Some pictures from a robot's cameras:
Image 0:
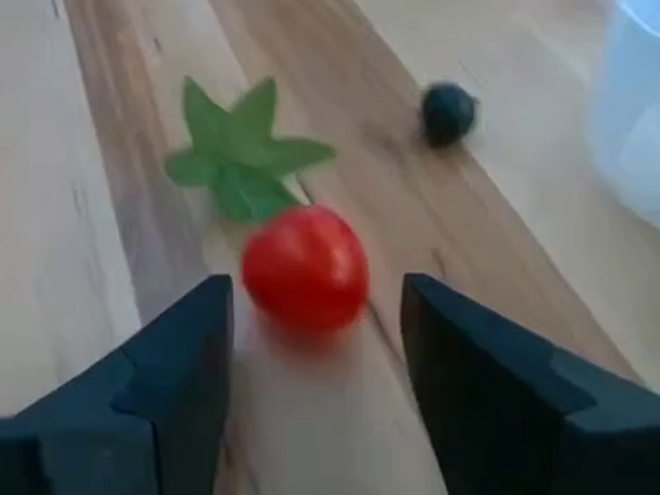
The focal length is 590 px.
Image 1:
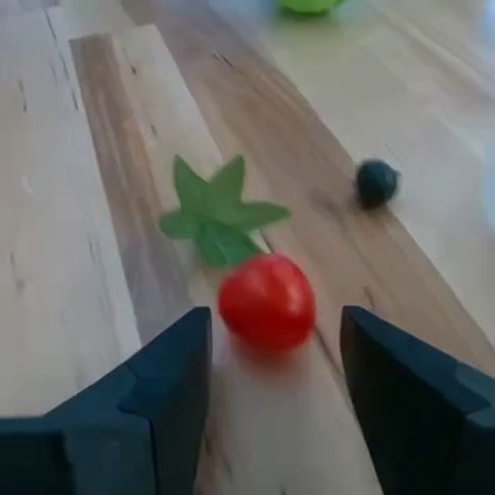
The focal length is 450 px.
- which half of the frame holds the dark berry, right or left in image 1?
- Right
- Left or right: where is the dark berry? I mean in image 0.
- Right
